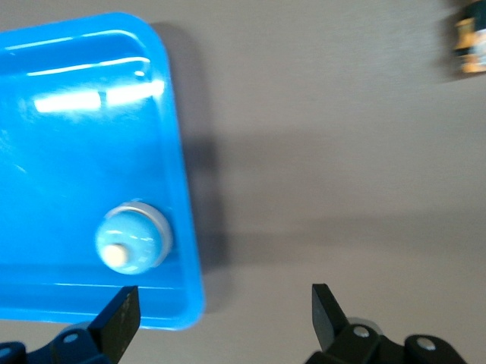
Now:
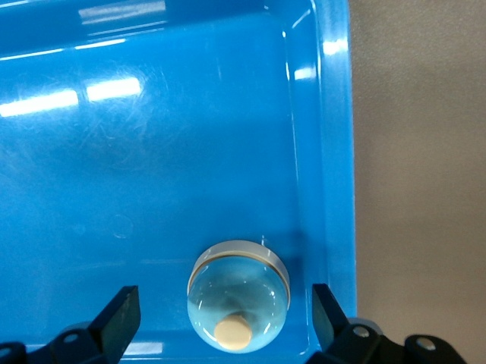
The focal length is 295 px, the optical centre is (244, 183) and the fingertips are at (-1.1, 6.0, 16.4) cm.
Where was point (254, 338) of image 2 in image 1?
[129, 261]
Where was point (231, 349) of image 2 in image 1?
[112, 265]
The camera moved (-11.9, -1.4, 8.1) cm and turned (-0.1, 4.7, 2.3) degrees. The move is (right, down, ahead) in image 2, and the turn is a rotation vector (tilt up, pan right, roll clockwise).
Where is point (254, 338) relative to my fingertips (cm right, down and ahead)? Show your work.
In image 1: (129, 261)
Lens distortion: small
Without the rotation = (129, 261) rotated by (0.1, -4.7, -2.3) degrees = (104, 268)
Disparity in x = 104 - 254 = -150 px
Pixels from centre = 104 - 244 = -140 px
Depth = (focal length * move right - pixels from centre * move ahead) / disparity = (295 * (-11.9) - (-140) * 8.1) / (-150) = (-3510.5 - (-1134)) / (-150) = -2376.5 / (-150) = 15.8 cm
Right of the camera = (x - centre x) * depth / focal length = (254 - 244) * 15.8 / 295 = 0.5 cm
Down from the camera = (y - centre y) * depth / focal length = (338 - 183) * 15.8 / 295 = 8.3 cm
From the fingertips = (right, down, depth) - fingertips = (0.5, 8.3, 15.8) - (-1.1, 6.0, 16.4) = (1.6, 2.3, -0.6) cm
Is that point where the fingertips would close? no
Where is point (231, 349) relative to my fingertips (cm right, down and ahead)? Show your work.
In image 1: (112, 265)
Lens distortion: small
Without the rotation = (112, 265) rotated by (0.1, -4.7, -2.3) degrees = (85, 274)
Disparity in x = 85 - 231 = -146 px
Pixels from centre = 85 - 244 = -159 px
Depth = (focal length * move right - pixels from centre * move ahead) / disparity = (295 * (-11.9) - (-159) * 8.1) / (-146) = (-3510.5 - (-1287.9)) / (-146) = -2222.6 / (-146) = 15.2 cm
Right of the camera = (x - centre x) * depth / focal length = (231 - 244) * 15.2 / 295 = -0.7 cm
Down from the camera = (y - centre y) * depth / focal length = (349 - 183) * 15.2 / 295 = 8.6 cm
From the fingertips = (right, down, depth) - fingertips = (-0.7, 8.6, 15.2) - (-1.1, 6.0, 16.4) = (0.4, 2.6, -1.2) cm
Is that point where the fingertips would close? no
